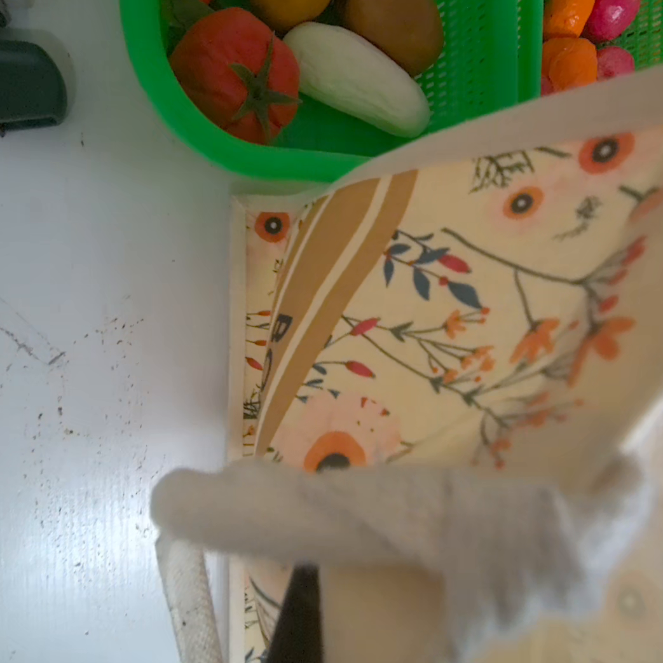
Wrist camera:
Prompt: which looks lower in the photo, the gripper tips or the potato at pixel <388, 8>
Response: the gripper tips

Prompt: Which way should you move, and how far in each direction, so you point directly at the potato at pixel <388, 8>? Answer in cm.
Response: right by 4.3 cm; up by 13.8 cm

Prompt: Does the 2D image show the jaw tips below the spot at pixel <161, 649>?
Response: no

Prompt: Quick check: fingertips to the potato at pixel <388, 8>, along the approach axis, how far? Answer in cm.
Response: approx. 30.2 cm

